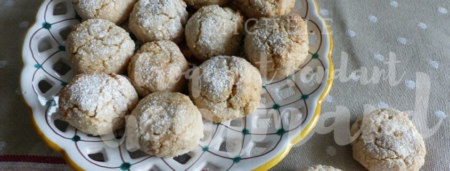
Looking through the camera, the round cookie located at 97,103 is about 28.5 cm away.
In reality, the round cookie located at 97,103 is 4.4 cm wide.
